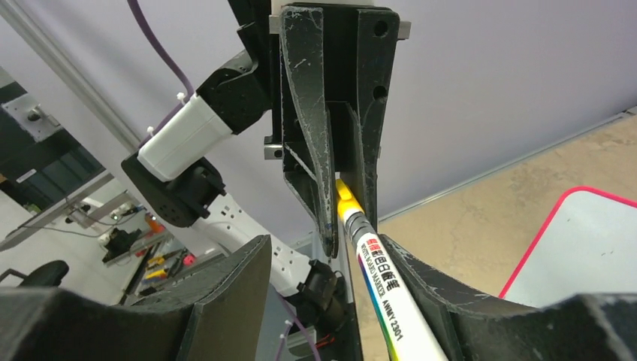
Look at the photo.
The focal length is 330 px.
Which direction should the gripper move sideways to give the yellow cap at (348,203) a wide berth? left
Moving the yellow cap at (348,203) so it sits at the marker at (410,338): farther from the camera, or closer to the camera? closer
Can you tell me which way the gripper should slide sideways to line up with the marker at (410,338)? right
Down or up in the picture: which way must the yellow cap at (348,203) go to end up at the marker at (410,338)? down
